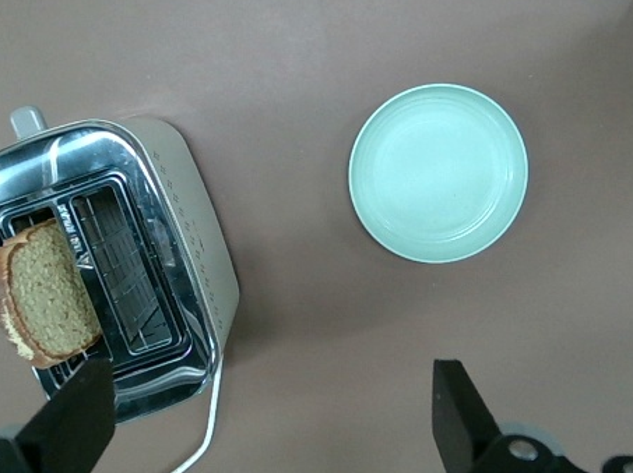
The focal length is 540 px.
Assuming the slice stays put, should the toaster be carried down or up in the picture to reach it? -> down
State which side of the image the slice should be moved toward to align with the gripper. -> right
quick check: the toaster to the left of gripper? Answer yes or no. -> yes
